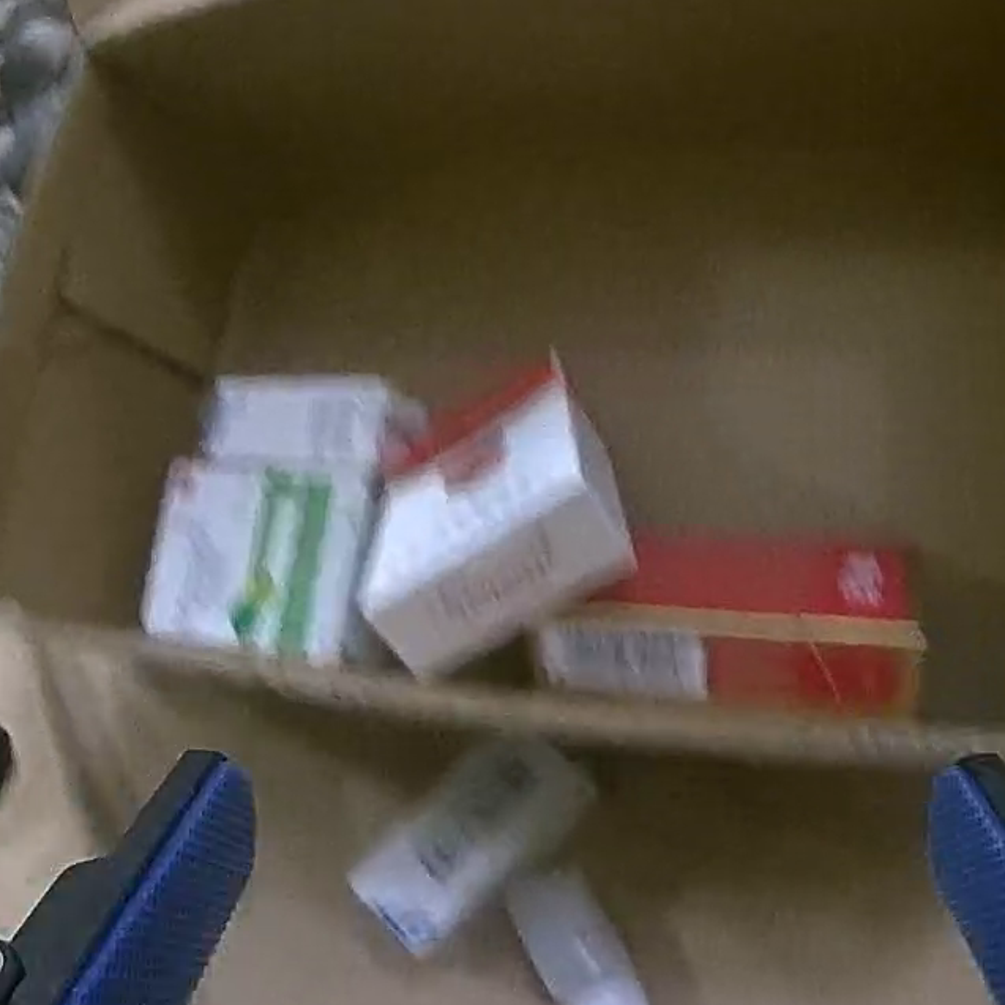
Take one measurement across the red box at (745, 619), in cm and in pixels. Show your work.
Physical size ≈ 7.4 cm
Opposite edges: (578, 604), (922, 635)
Apparent size = sqrt((922 - 578)^2 + (635 - 604)^2) = 345 px
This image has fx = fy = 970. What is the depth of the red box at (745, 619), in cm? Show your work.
Distance = focal length * physical size / apparent size = 970 * 7.4 / 345 = 20.8 cm
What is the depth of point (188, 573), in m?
0.264
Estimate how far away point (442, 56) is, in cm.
24.3
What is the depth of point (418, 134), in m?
0.282
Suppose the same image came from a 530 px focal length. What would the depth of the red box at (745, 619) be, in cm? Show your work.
Distance = focal length * physical size / apparent size = 530 * 7.4 / 345 = 11.4 cm
